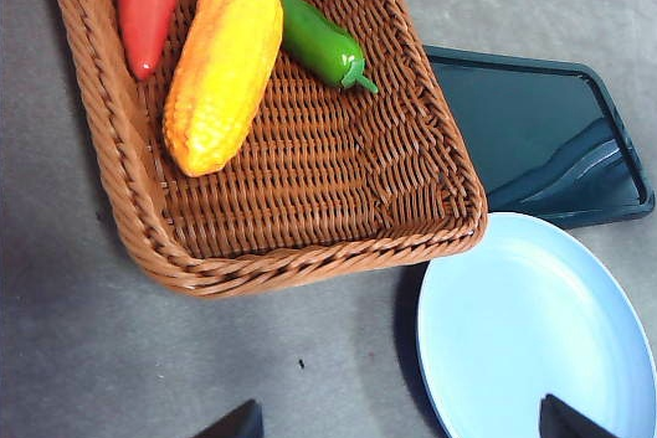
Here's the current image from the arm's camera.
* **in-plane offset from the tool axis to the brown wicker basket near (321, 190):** left by 5.1 centimetres, up by 0.0 centimetres
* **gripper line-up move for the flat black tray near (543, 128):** right by 12.3 centimetres, up by 2.0 centimetres
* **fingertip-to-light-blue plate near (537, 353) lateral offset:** right by 9.3 centimetres
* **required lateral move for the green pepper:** left
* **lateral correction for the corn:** left
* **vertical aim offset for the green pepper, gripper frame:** up by 8.5 centimetres
